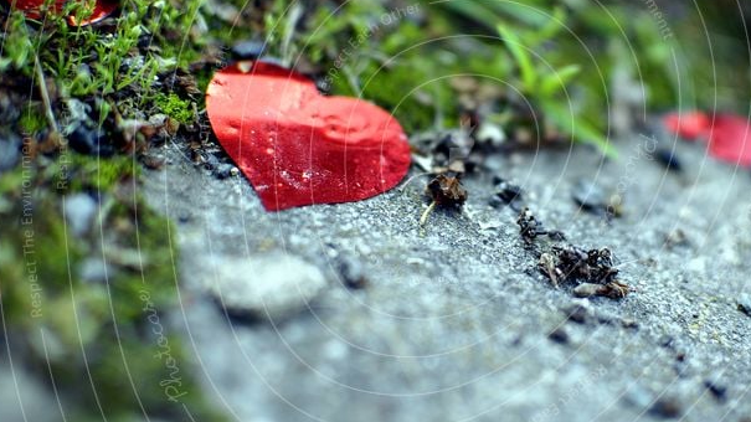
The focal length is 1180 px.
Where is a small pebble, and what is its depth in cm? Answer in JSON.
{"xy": [265, 286], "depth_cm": 20.7}
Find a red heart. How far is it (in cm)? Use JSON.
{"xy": [304, 138], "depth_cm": 23.4}
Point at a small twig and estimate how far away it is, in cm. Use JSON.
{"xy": [45, 98], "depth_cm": 21.6}
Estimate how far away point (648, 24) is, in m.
0.30
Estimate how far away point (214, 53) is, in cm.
24.2
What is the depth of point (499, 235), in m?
0.23
